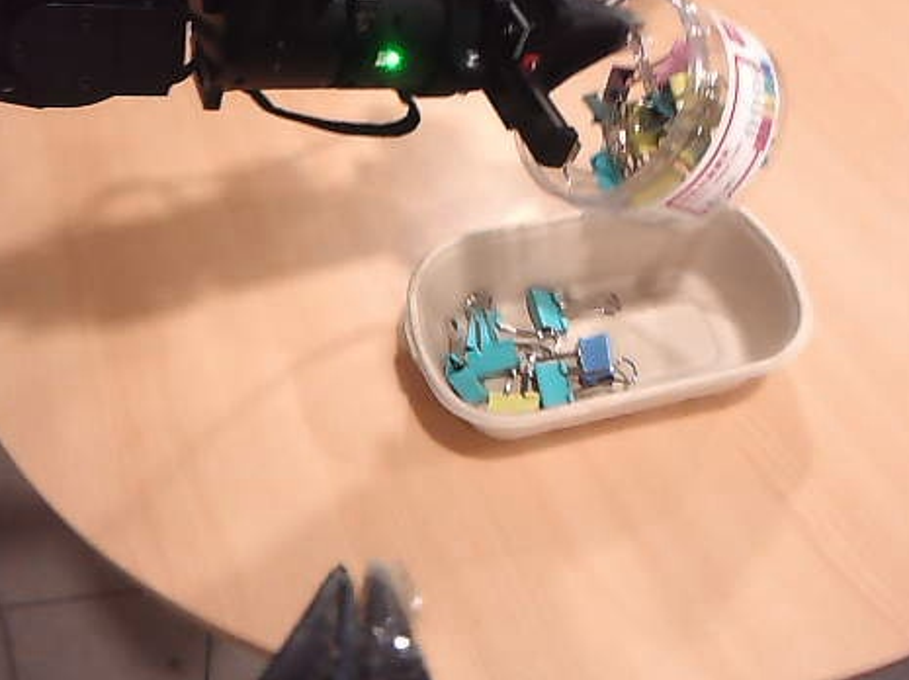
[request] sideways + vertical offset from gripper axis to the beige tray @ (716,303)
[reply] right: 15.5 centimetres, down: 19.8 centimetres
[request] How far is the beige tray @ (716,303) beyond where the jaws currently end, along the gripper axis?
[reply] 33.3 centimetres
